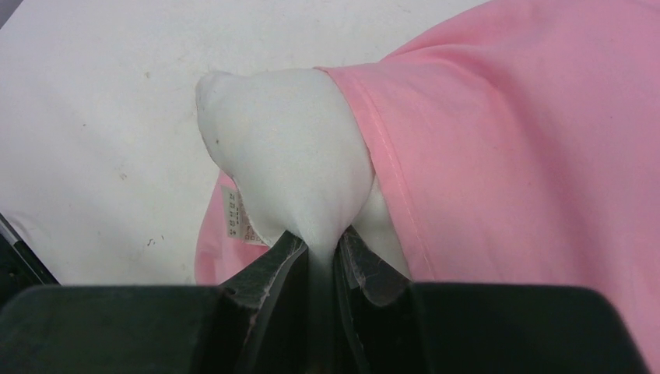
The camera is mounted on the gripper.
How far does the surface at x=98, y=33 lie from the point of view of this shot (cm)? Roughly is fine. 41 cm
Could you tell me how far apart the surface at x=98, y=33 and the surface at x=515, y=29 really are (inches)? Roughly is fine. 18 in
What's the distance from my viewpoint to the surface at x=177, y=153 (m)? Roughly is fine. 0.37 m
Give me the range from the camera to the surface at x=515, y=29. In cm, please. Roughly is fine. 27 cm
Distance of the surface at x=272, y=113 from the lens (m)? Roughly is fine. 0.14 m
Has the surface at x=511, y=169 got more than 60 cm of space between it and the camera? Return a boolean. False
